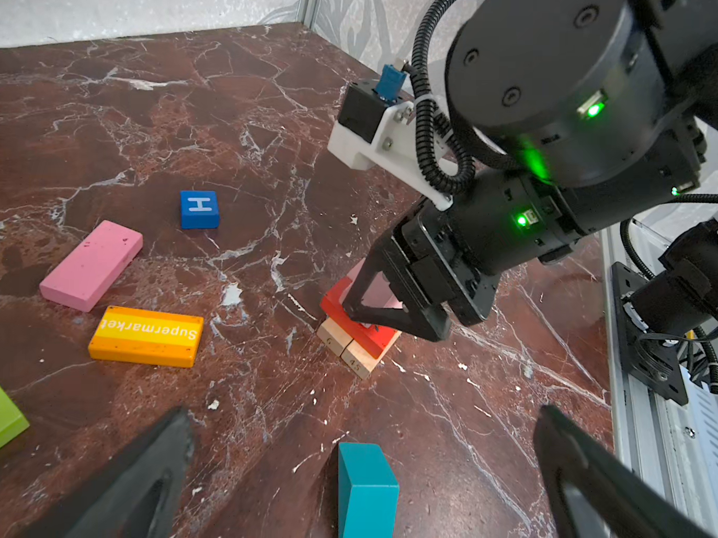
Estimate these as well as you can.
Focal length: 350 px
the pale pink block at pixel (91, 267) span across (millimeters):
34
estimated depth of the pale pink block at pixel (91, 267) (millimeters):
239
straight-line distance the blue cube at pixel (367, 482) to the orange block at pixel (137, 336) (millimeters):
163
sensor-to-orange block at pixel (137, 336) distance (millimeters):
221
